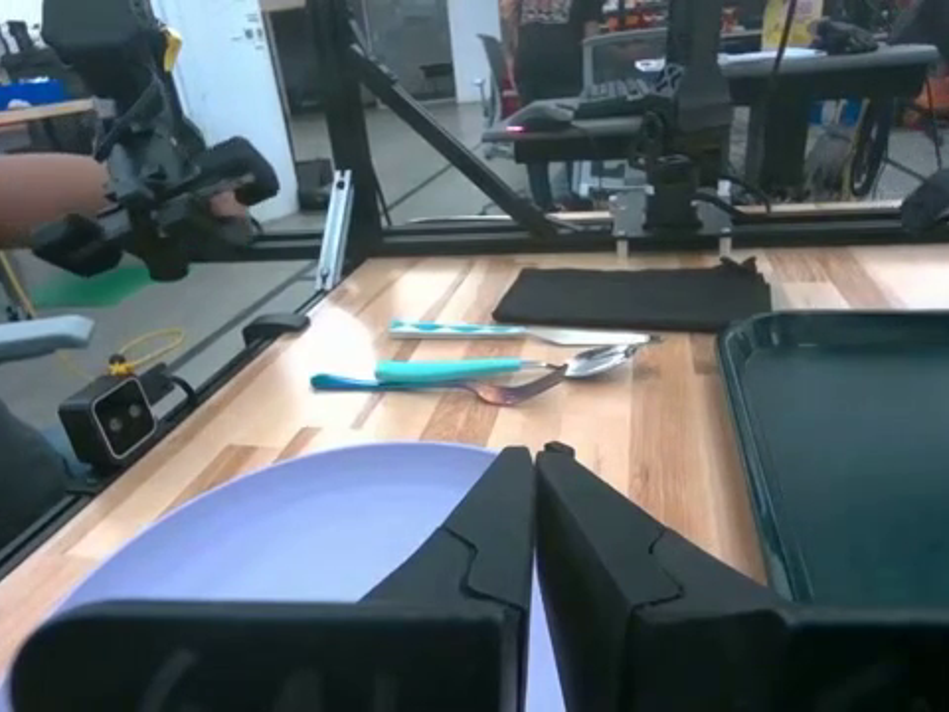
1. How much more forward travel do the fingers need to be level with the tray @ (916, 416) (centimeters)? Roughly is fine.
about 26 cm
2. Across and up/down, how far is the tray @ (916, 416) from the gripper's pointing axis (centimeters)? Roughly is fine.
right: 26 cm; down: 11 cm
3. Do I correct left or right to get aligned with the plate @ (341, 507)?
left
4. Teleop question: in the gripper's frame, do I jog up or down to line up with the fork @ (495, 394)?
down
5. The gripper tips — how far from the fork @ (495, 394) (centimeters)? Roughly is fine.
about 35 cm
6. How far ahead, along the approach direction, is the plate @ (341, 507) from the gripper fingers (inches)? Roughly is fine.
about 8 in
